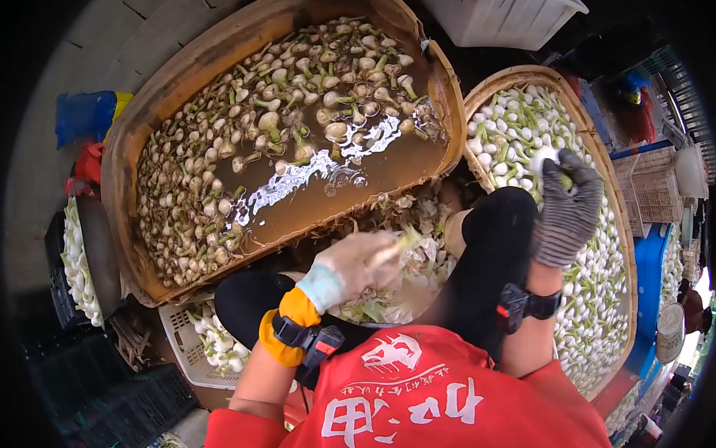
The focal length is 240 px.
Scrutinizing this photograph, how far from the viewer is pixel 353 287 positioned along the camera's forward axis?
1.004 feet

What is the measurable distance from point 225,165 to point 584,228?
79.6 centimetres

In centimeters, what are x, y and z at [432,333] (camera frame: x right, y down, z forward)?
(12.9, 18.9, 36.6)

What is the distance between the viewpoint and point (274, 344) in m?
0.27

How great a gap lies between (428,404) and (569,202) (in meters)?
0.26

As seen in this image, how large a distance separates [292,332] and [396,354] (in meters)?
0.14

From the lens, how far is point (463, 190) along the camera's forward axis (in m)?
0.79

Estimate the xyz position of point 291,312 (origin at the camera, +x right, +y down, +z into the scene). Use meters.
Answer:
(-0.085, 0.113, 0.280)

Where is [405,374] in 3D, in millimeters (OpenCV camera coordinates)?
(57, 183, 244)

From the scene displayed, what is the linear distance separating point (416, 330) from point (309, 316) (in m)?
0.20

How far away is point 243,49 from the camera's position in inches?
22.57

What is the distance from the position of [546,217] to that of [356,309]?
23.83 inches

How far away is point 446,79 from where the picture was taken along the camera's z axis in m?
0.47

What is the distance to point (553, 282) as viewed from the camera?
200mm

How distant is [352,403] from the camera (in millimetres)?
190

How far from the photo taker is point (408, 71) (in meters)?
0.58

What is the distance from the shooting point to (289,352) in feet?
0.92
